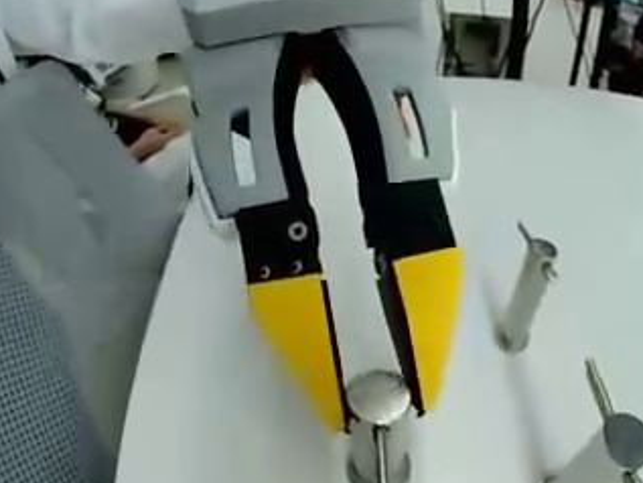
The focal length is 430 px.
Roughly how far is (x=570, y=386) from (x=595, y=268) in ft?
0.322

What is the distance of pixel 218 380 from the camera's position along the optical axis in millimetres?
203

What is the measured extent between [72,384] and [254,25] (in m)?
0.193

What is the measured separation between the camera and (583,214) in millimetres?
282

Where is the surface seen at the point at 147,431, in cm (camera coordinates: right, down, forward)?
(-8.8, 8.8, 18.3)

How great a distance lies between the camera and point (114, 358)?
22.9 centimetres

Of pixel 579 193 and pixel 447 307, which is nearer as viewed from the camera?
pixel 447 307

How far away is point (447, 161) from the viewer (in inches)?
4.96

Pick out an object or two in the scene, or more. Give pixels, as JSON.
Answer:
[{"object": "cotter pin", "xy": [380, 481]}]

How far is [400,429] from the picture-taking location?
0.393 feet

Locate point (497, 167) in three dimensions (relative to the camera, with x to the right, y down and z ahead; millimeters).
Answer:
(145, -66, 336)

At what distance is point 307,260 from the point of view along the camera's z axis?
0.381 ft

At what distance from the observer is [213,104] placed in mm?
126

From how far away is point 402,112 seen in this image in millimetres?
129

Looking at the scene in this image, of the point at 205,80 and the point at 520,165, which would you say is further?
the point at 520,165

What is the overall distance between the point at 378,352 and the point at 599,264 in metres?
0.163

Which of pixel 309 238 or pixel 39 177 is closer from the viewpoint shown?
pixel 309 238

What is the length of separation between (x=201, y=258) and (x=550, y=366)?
22.1 cm
